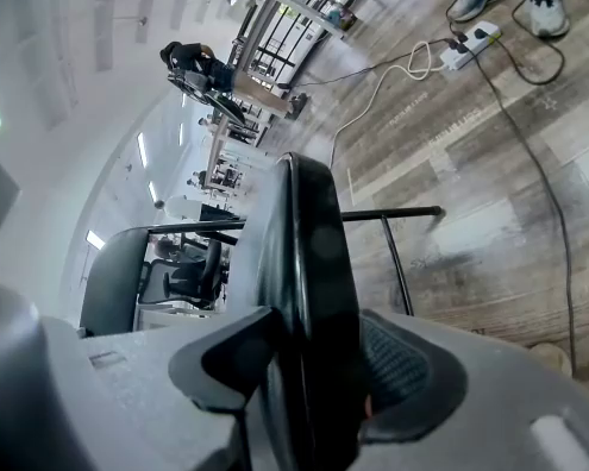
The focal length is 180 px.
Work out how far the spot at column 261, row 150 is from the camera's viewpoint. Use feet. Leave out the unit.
8.0
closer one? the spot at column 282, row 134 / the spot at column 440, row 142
spot at column 440, row 142
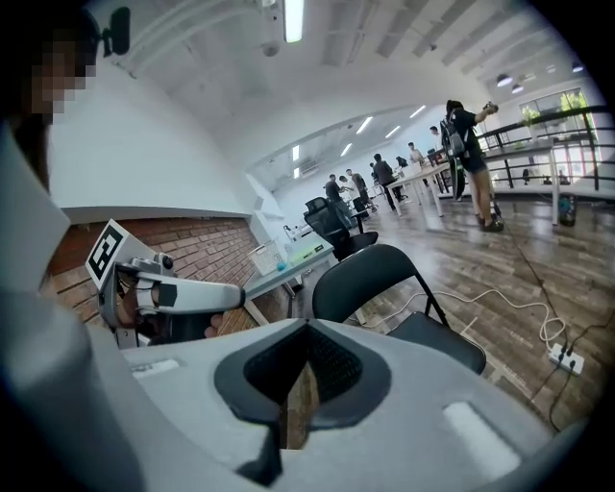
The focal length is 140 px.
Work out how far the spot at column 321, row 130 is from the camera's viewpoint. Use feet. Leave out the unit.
6.7
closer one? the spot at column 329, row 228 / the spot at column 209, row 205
spot at column 209, row 205
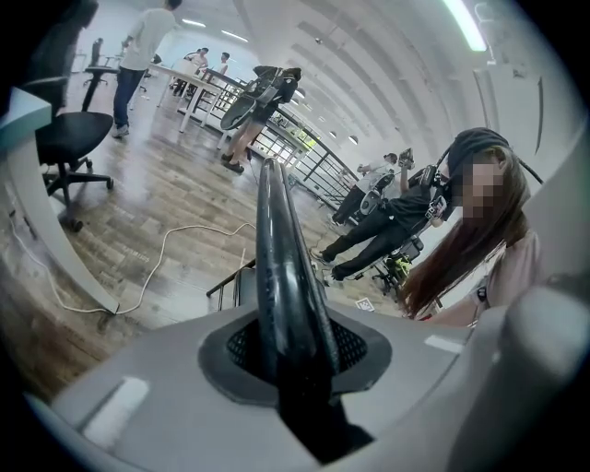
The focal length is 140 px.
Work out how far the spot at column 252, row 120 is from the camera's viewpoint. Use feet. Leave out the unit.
4.2
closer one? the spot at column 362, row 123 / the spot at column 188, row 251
spot at column 188, row 251
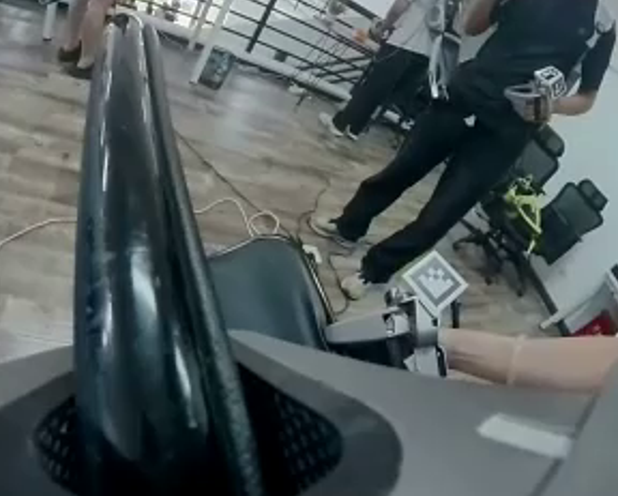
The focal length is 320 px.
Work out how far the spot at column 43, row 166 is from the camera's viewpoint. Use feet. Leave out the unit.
3.1
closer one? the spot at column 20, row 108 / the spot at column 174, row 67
spot at column 20, row 108
